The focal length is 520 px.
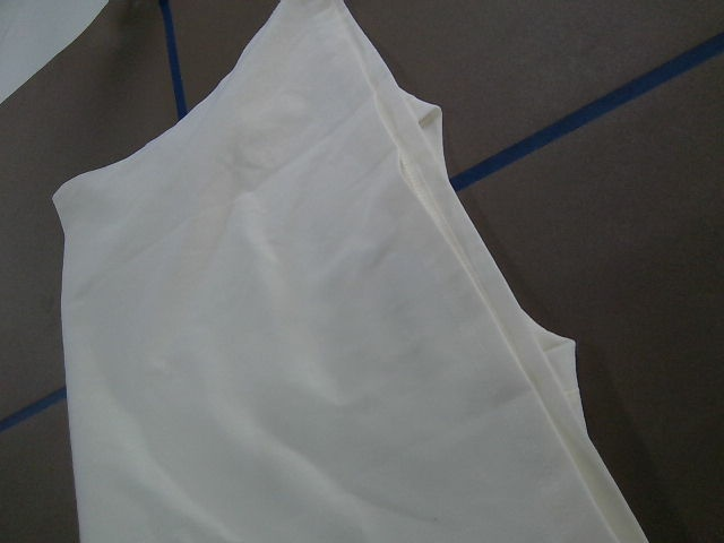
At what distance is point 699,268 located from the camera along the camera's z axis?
0.236 meters

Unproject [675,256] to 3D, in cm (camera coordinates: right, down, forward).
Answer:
(14.5, -0.6, 24.2)

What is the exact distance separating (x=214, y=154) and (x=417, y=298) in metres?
0.222

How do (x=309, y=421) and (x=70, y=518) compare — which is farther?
(x=70, y=518)

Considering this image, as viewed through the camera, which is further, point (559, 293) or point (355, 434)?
point (355, 434)

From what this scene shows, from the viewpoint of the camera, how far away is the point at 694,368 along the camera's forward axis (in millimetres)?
226

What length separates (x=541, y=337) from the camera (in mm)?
258

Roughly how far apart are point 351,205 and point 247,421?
0.148 meters

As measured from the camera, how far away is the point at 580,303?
255 mm

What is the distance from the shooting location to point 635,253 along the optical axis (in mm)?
250

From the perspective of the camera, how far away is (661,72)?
10.60 inches

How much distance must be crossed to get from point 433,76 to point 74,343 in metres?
0.339

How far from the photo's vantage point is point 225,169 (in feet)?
1.325

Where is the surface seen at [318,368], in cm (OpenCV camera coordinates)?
(-2.6, 5.8, 30.8)

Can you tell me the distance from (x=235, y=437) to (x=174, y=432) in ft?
0.166

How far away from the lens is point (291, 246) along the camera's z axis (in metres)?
0.347

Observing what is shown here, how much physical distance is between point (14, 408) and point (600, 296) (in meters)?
0.457

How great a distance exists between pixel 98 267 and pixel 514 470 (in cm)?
36.1

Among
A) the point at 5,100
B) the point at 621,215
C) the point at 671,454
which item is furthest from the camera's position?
the point at 5,100

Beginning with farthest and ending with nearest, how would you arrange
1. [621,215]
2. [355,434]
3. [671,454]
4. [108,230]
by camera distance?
[108,230] → [355,434] → [621,215] → [671,454]

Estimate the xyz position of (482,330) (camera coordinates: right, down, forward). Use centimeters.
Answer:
(6.1, 3.1, 26.8)

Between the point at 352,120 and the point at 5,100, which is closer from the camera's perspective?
the point at 352,120

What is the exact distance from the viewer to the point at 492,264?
279 mm
